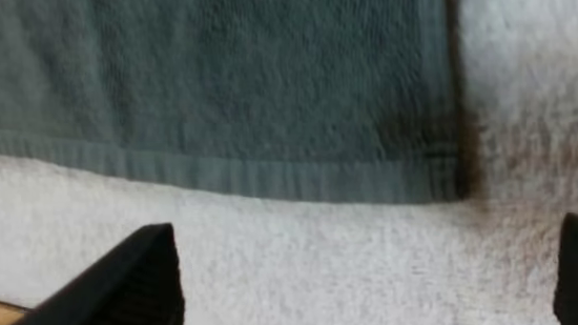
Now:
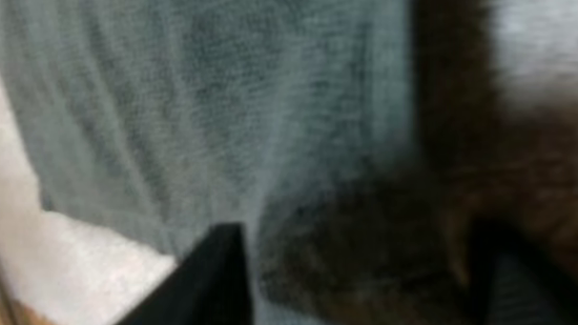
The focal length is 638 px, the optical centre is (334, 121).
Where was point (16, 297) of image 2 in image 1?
out of view
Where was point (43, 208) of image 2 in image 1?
out of view
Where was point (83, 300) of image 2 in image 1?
out of view
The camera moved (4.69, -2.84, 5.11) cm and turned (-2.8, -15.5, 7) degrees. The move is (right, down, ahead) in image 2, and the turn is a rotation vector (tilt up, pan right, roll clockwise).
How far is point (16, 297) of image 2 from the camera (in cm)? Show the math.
Same point in image 1: out of view, so can't triangulate
Estimated depth ≈ 51.2 cm
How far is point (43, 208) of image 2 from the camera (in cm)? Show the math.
Same point in image 1: out of view, so can't triangulate
Estimated depth ≈ 35.6 cm
